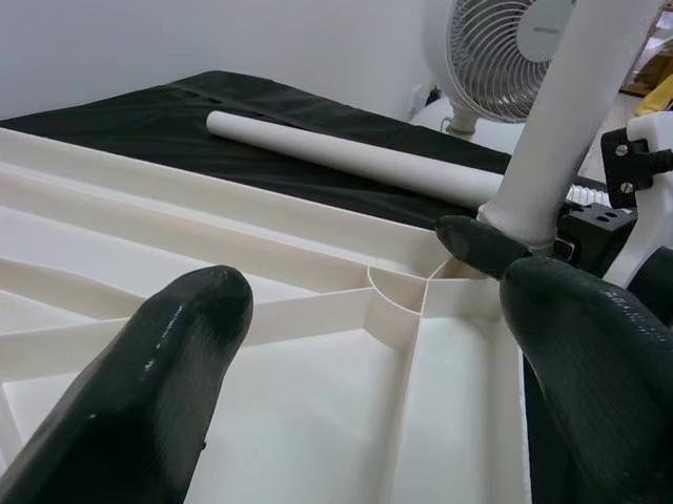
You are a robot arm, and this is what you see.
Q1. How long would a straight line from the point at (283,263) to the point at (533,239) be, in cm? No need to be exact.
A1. I get 15 cm.

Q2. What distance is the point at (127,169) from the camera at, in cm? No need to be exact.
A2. Looks like 31 cm.

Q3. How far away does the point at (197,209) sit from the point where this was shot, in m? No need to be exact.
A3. The camera is 0.31 m from the point at (197,209).

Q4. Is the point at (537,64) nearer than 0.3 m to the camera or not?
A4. no

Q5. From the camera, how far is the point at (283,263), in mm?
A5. 260 mm.

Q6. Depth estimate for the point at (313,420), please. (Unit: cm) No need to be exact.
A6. The camera is 19 cm from the point at (313,420).

